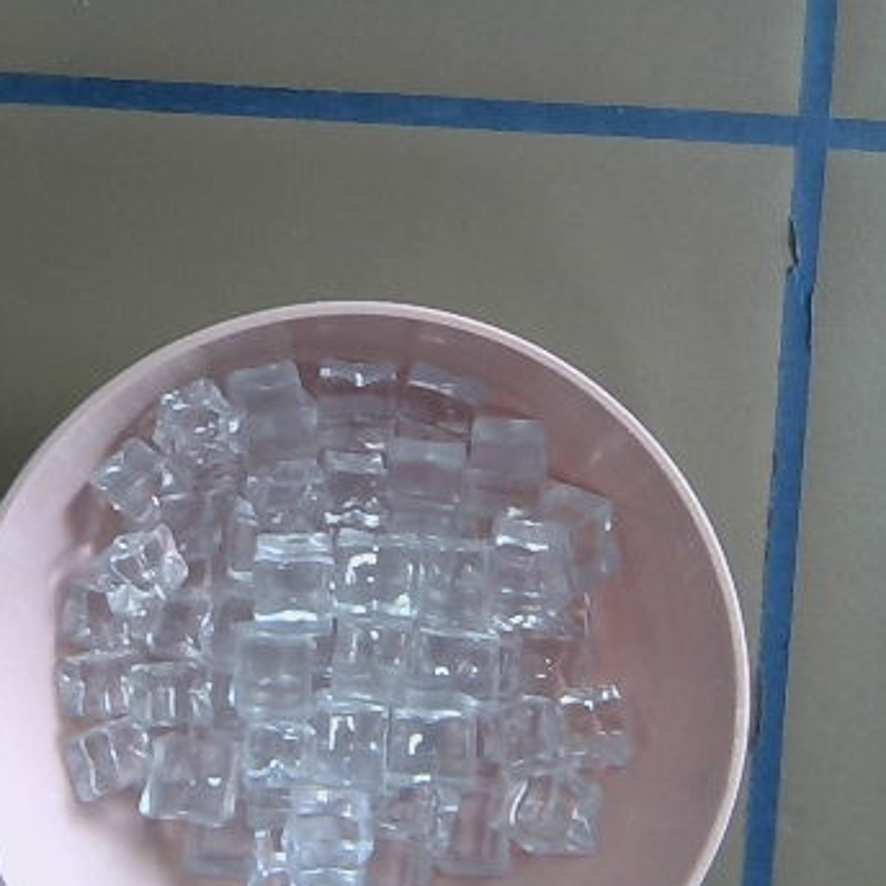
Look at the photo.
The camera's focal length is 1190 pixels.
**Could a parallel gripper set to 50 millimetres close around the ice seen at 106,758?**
yes

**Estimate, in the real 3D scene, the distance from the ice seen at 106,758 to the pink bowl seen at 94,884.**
33 millimetres

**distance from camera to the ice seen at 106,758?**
345 millimetres

